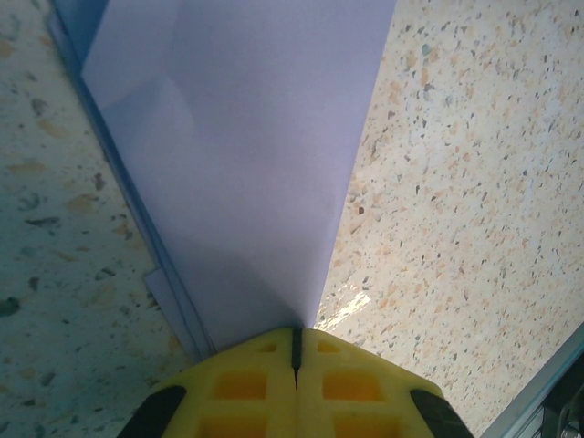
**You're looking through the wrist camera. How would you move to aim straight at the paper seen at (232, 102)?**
left: 12 mm, up: 62 mm

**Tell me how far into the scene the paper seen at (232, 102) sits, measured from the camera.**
~66 mm

